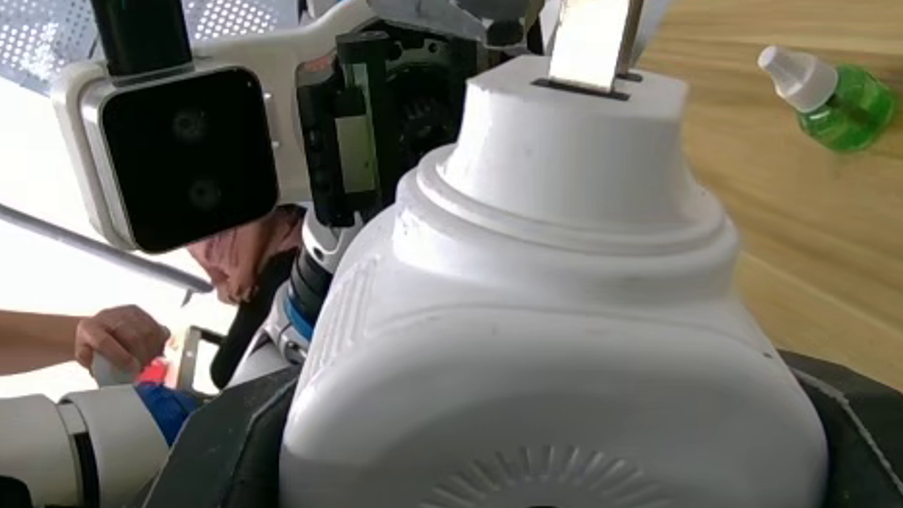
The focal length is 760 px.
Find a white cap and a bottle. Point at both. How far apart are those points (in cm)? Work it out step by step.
White cap: at (803, 80), depth ≈ 41.0 cm
Bottle: at (841, 101), depth ≈ 42.5 cm
Gap in the image plane ≈ 3.0 cm
Depth gap = 42.5 − 41.0 = 1.5 cm
Distance = √(gap in the image plane² + depth gap²) = √(3.0² + 1.5²) = 3.4 cm
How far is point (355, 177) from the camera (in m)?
0.185
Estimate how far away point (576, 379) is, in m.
0.068
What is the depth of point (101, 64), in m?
0.174
